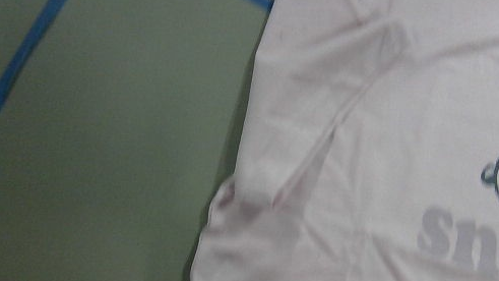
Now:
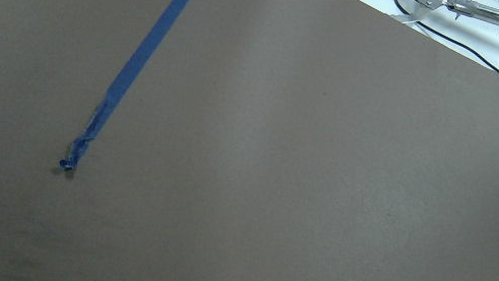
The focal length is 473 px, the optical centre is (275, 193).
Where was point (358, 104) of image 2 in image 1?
out of view
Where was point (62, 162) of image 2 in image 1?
out of view
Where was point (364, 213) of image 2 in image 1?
out of view
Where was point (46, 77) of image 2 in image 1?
out of view
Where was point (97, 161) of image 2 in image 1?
out of view
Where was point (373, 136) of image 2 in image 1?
out of view
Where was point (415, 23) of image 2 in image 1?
out of view
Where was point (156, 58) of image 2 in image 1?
out of view
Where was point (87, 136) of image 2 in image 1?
out of view
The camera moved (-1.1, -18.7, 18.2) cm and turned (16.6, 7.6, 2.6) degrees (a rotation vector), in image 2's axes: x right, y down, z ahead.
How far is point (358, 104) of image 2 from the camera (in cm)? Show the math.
In image 1: out of view, so can't triangulate
Depth by eye ≈ 34.6 cm
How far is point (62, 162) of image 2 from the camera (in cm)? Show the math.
In image 1: out of view, so can't triangulate
Depth by eye ≈ 25.2 cm
